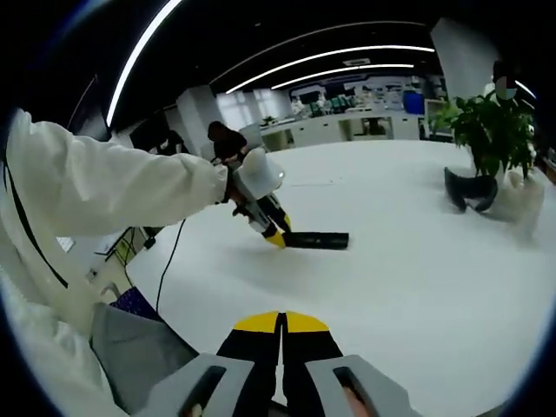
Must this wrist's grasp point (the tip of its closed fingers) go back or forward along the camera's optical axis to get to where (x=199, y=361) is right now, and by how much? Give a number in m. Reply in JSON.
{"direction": "back", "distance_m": 0.079}

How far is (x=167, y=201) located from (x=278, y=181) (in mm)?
183

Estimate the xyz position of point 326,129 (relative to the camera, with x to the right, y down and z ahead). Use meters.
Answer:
(0.655, -1.303, 2.264)

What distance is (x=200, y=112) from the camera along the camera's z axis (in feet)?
9.69

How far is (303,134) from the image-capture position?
8.058ft

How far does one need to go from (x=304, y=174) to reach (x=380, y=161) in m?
0.32

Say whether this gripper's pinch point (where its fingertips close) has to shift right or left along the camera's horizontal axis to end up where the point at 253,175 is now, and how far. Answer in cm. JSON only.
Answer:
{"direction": "left", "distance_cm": 5.2}

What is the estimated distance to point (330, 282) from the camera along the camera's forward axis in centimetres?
28.8

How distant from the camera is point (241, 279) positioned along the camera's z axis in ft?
1.17

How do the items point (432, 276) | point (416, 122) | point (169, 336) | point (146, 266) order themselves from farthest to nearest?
point (416, 122)
point (146, 266)
point (169, 336)
point (432, 276)

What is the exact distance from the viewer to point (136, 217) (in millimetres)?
225

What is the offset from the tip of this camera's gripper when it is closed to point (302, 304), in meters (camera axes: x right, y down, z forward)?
(0.026, 0.074, 0.144)

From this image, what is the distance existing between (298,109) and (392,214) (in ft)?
16.51

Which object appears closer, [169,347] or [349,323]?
[349,323]

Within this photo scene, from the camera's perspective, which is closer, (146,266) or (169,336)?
(169,336)

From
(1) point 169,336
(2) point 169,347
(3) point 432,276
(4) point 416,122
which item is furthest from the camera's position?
(4) point 416,122

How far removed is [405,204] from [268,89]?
18.658 ft

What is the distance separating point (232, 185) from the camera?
1.018 feet

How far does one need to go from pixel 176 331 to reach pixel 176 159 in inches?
12.67

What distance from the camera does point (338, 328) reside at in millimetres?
218

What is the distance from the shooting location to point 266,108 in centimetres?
458.6

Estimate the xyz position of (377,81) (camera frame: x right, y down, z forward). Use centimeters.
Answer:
(248.3, -359.4, 308.1)

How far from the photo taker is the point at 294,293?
29.4 centimetres

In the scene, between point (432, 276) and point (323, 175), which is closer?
point (432, 276)

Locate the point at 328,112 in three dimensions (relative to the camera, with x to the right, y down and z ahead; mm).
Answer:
(1273, -2846, 3968)

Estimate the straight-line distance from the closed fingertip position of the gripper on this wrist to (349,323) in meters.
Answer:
0.15

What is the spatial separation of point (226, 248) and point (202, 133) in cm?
352.9
